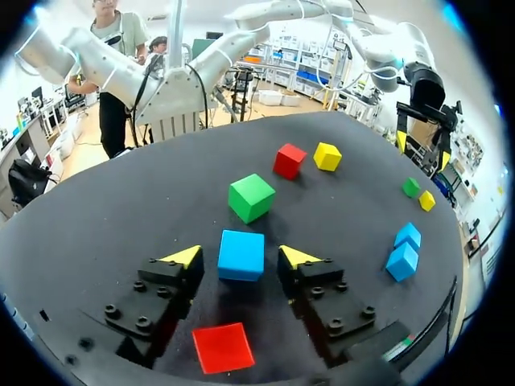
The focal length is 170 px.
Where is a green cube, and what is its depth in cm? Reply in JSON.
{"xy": [251, 196], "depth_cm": 14.4}
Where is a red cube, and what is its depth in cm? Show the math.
Location: (290, 157)
Opposite edges: (282, 176), (295, 146)
Size in pixels = sqrt((295 - 282)^2 + (176 - 146)^2) = 33 px
Physical size ≈ 4.2 cm
Depth = focal length * physical size / size in pixels = 170 * 4.2 / 33 = 21.6 cm
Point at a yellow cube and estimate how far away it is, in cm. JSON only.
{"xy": [327, 157], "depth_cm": 22.7}
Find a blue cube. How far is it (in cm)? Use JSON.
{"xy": [242, 248], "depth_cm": 10.8}
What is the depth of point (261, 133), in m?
0.292
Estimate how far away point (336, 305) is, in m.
0.049
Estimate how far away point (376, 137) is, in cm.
42.6
